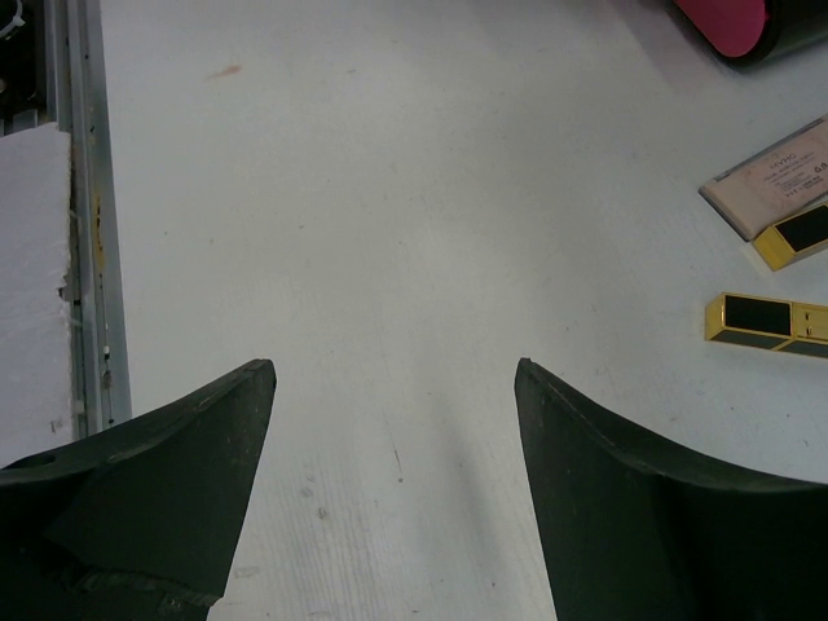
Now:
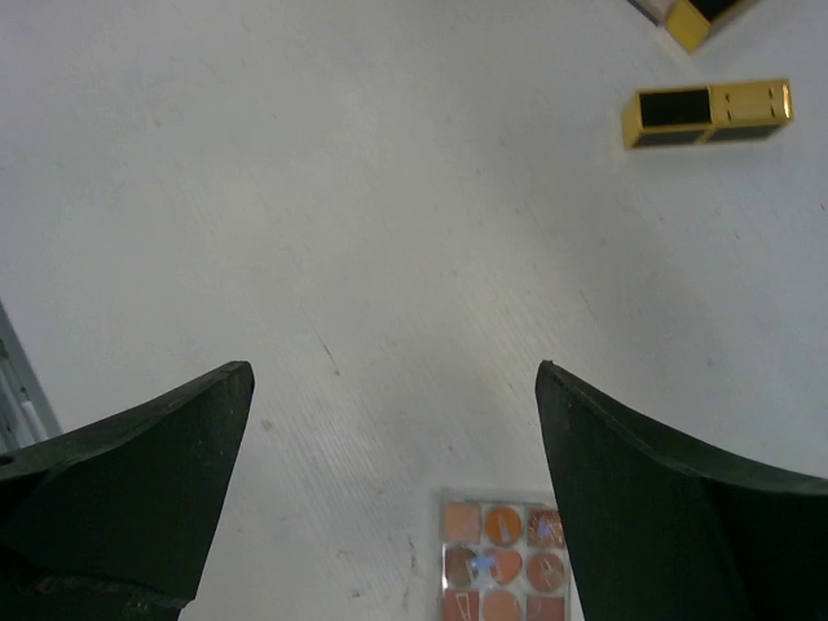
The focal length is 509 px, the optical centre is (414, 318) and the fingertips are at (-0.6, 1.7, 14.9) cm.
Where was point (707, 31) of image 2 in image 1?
[791, 257]
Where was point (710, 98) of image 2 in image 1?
[791, 314]
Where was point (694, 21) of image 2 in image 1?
[780, 246]
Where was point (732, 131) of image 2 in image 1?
[810, 346]
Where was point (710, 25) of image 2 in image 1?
[796, 253]
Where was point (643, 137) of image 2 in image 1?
[724, 333]
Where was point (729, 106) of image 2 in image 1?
[808, 324]
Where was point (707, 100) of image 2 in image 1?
[788, 314]
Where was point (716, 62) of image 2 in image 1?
[797, 284]
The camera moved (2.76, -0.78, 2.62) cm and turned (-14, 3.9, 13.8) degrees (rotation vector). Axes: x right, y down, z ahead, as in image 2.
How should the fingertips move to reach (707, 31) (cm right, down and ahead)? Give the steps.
Same point in image 1: (791, 257)
Lens distortion: small, but the shift is too small to rely on once the turn is undone
Depth ≈ 25.7 cm
Right of the camera ≈ 15.0 cm
Down from the camera ≈ -14.7 cm
From the fingertips = (right, down, depth) - fingertips = (15.0, -14.7, 25.7) - (-0.6, 1.7, 14.9) = (15.6, -16.4, 10.8) cm
Would the fingertips close on that exact spot? no
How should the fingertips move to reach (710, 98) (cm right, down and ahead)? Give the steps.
Same point in image 1: (791, 314)
Lens distortion: small
Corrected for the turn = (791, 314) rotated by (14, -3.9, -13.8) degrees = (732, 103)
Parallax in x = 732 - 710 = 22 px
Pixels from centre = 732 - 414 = 318 px
Depth = (focal length · move right - pixels from centre · move ahead) / parallax = (509 · 2.76 - 318 · 2.62) / 22 = (1404.84 - 833.16) / 22 = 571.68 / 22 = 26.0 cm
Right of the camera ≈ 15.4 cm
Down from the camera ≈ -11.4 cm
From the fingertips = (right, down, depth) - fingertips = (15.4, -11.4, 26.0) - (-0.6, 1.7, 14.9) = (16.0, -13.1, 11.1) cm
Would the fingertips close on that exact spot? no
